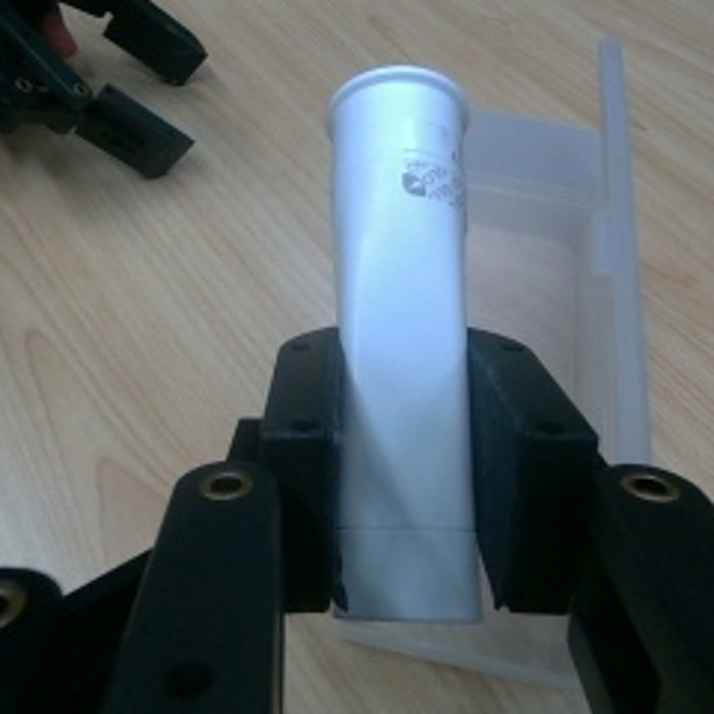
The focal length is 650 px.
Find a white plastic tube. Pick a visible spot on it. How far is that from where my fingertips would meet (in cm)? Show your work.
Where the fingertips would meet: at (386, 394), depth ≈ 11.2 cm
White plastic tube: at (400, 108), depth ≈ 12.4 cm
Ahead = object depth - fingertip depth = 12.4 - 11.2 = 1.2 cm
Right of the fingertips ≈ 0.4 cm
Down from the fingertips ≈ -5.4 cm
Distance = √(ahead² + right² + down²) = √(1.2² + 0.4² + (-5.4)²) = 5.5 cm
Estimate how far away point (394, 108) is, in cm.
12.4
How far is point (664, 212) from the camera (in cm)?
28.0
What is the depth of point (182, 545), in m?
0.063
